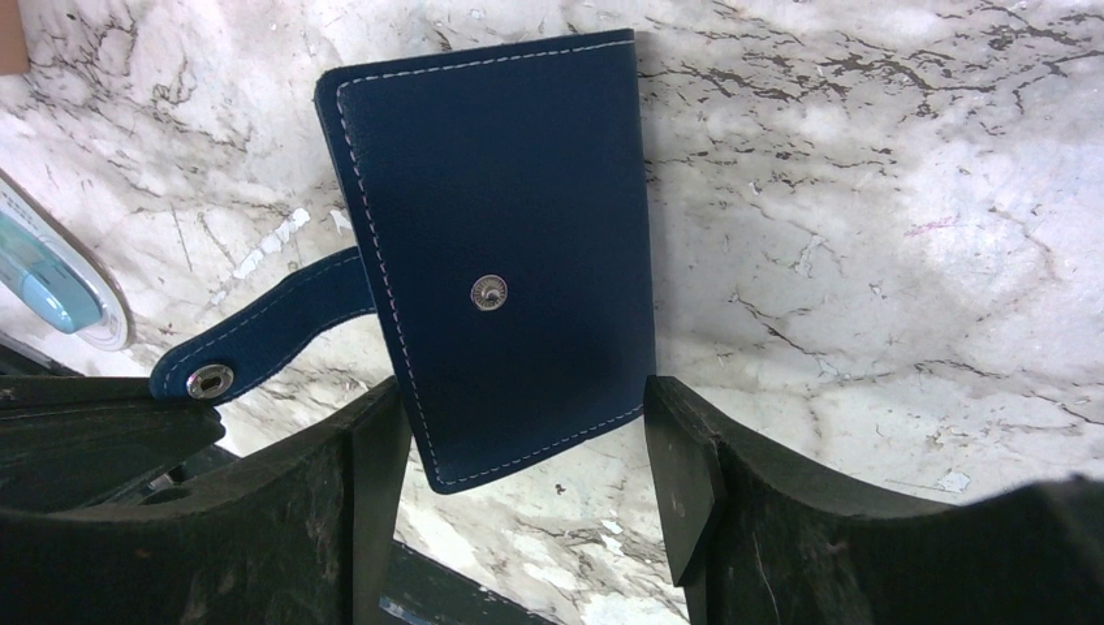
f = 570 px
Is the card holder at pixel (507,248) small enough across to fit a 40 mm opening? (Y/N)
N
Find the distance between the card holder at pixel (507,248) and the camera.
13.0 cm
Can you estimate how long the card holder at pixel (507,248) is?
10.3 cm
